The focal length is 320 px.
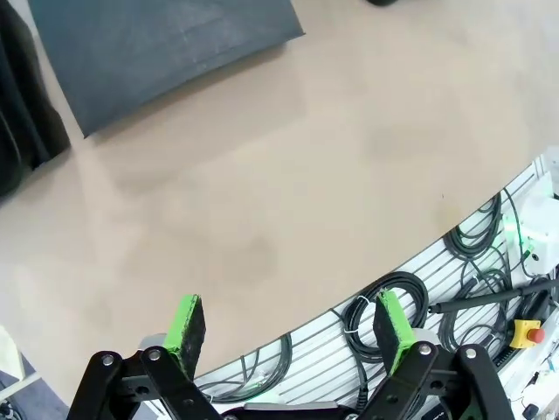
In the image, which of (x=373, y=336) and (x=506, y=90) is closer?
(x=506, y=90)

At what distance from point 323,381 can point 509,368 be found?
54.1 centimetres

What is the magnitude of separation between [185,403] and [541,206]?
788 millimetres

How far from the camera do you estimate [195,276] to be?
324mm

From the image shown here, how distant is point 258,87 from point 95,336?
34.0 centimetres

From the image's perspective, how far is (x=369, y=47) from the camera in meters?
0.320

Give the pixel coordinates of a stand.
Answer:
(158, 52)

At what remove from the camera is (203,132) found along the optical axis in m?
0.303

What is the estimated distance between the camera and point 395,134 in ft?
1.123

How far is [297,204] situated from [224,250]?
91 mm

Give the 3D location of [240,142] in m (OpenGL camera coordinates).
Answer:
(-0.038, 0.071, -0.311)

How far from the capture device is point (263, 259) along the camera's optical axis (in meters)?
0.336

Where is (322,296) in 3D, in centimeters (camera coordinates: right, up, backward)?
(5.1, -9.7, -35.6)

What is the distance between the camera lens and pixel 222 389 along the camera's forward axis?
0.496 metres

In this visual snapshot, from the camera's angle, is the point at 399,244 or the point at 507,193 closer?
the point at 399,244

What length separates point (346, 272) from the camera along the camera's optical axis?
35.7 centimetres

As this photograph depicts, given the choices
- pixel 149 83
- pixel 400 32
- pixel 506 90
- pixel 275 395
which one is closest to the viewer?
pixel 149 83

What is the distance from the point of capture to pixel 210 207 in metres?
0.316
